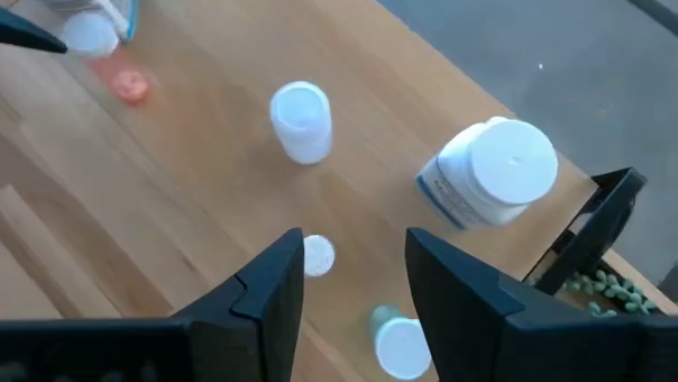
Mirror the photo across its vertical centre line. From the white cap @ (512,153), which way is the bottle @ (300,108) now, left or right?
right

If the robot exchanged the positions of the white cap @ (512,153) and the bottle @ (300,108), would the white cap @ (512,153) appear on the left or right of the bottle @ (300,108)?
left

